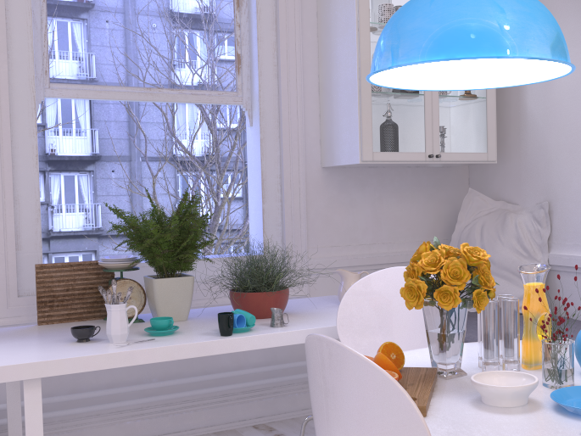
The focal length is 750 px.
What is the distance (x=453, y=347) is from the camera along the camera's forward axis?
1849mm

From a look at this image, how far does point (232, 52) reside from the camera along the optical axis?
3.78 metres

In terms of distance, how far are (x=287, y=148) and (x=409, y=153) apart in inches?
23.8

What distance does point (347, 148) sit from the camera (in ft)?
11.7

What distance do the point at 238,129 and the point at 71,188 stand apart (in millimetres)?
2354

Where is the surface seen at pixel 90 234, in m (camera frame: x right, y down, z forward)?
(-1.72, 0.14, 6.65)

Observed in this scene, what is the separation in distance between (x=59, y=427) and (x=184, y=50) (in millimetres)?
1808

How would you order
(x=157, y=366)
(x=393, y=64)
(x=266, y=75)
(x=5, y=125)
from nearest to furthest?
1. (x=393, y=64)
2. (x=5, y=125)
3. (x=157, y=366)
4. (x=266, y=75)

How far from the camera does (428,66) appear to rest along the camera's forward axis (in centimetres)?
230

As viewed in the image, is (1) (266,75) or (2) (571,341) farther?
(1) (266,75)

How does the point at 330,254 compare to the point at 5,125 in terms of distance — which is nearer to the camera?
the point at 5,125

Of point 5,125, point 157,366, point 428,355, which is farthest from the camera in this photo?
point 157,366

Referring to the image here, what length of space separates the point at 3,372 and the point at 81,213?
4485mm

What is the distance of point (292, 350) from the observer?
3774mm

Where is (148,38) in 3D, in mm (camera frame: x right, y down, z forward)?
(-665, -841, 3600)

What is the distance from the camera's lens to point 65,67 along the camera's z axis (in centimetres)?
345

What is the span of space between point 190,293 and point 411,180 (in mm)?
1610

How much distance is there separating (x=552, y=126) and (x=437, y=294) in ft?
7.07

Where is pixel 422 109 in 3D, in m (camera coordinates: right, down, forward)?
(0.64, -0.52, 3.61)

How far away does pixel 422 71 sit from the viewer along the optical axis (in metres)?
2.30

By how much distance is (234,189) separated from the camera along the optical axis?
490 cm

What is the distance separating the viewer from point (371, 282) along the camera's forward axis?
2.56m

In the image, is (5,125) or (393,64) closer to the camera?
(393,64)
